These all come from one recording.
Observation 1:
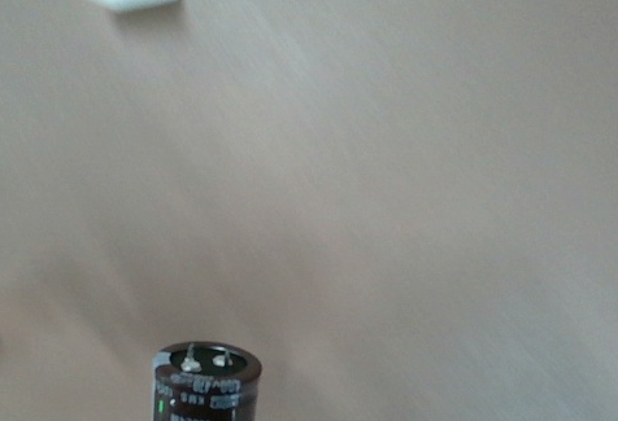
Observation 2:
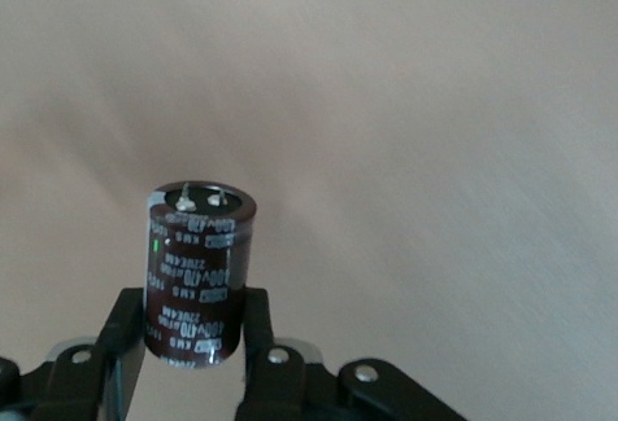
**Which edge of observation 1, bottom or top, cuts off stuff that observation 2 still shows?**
Bottom

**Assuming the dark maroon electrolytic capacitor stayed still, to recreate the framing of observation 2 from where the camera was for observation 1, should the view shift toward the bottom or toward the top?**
Toward the bottom

